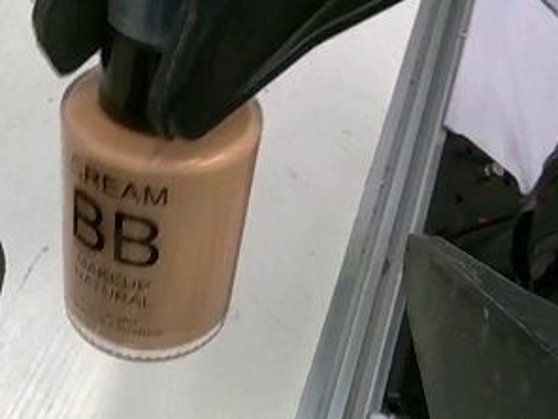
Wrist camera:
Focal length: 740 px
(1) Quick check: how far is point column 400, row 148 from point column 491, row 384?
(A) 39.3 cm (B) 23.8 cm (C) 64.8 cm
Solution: A
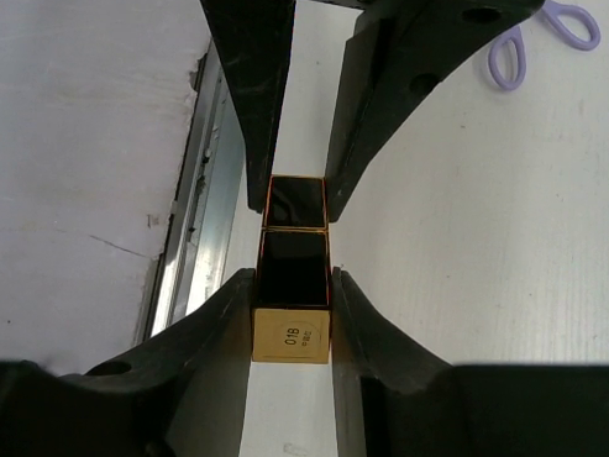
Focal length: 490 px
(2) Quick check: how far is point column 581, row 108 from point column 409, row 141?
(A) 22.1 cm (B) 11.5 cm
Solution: B
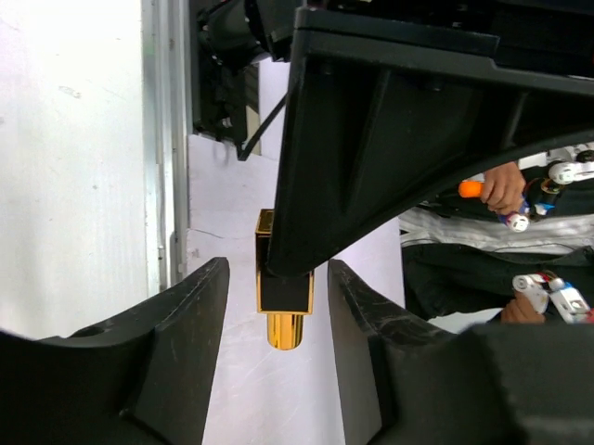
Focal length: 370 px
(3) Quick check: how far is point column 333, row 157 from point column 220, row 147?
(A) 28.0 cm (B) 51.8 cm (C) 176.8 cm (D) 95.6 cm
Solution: A
